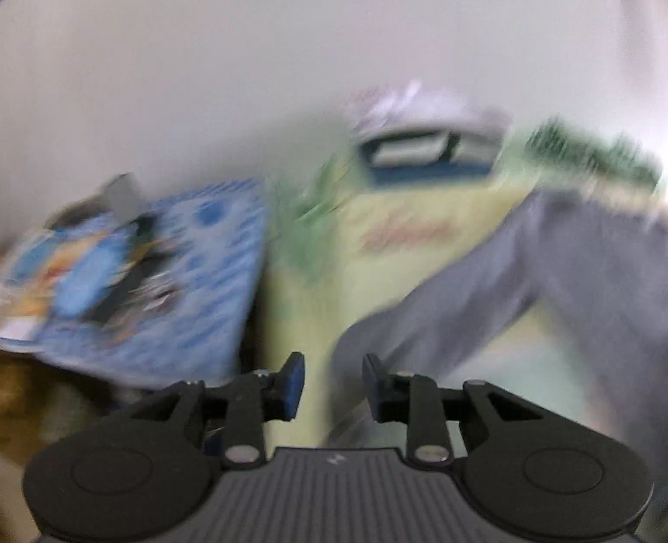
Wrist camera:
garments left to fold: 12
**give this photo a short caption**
gripper facing a grey garment

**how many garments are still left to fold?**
12 garments

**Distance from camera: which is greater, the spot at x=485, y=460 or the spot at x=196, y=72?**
spot at x=196, y=72

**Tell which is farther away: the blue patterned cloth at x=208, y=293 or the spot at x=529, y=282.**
blue patterned cloth at x=208, y=293

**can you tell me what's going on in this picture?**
a black two-fingered gripper points toward a grey garment spread on a pale yellow-green surface, with a cluttered table covered in blue patterned cloth off to the left.

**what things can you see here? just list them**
a black gripper, a grey long-sleeved garment, a blue patterned cloth with assorted items on it, a pale yellow-green surface, a small stack of folded things and something green and bushy.

